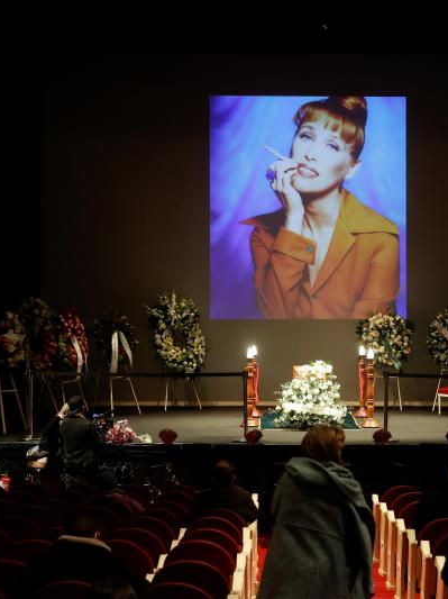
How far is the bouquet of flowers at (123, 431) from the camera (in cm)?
1063.3
